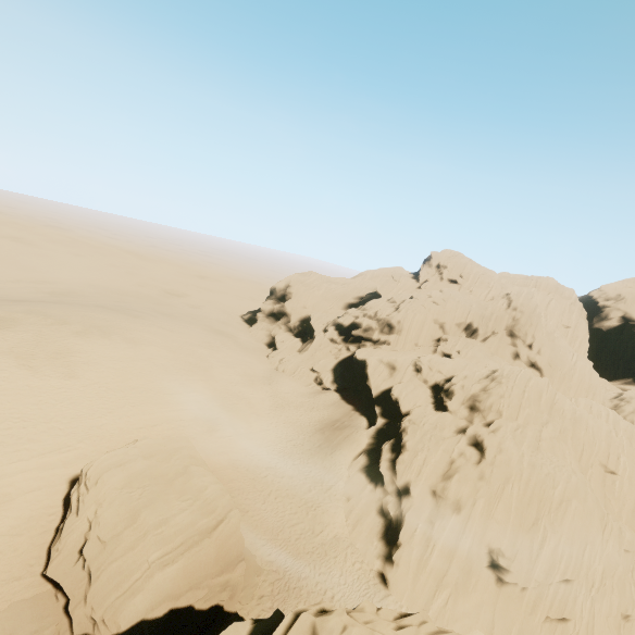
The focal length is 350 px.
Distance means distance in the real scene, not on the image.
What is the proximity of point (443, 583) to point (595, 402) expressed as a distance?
106ft

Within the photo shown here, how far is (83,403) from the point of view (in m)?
27.3

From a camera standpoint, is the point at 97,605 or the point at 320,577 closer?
the point at 97,605

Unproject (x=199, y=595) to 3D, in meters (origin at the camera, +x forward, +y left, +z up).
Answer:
(17.64, 5.79, -13.74)

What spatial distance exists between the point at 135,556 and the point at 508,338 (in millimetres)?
50974

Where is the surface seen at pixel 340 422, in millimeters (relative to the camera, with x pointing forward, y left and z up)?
(40684, -2803, -12222)

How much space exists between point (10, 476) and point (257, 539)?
15.2m

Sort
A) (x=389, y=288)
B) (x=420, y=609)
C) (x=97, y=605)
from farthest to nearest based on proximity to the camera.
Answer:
1. (x=389, y=288)
2. (x=420, y=609)
3. (x=97, y=605)

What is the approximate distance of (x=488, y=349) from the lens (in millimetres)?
49318

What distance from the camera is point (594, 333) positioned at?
60.0 m

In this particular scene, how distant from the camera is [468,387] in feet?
117

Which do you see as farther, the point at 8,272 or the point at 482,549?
the point at 8,272

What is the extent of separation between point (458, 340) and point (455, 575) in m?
31.6

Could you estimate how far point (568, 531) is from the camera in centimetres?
2331

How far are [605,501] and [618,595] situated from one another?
24.5 ft

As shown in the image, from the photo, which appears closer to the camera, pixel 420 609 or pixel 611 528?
pixel 420 609

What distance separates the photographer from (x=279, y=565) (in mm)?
23150

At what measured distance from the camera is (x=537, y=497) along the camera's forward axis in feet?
80.3

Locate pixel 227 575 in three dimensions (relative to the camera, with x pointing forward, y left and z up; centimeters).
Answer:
(1925, 481, -1398)

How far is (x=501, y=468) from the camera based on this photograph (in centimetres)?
2586

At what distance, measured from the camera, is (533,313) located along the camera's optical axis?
5038cm

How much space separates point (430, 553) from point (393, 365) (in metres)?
23.7

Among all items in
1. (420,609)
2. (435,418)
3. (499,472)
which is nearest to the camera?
(420,609)
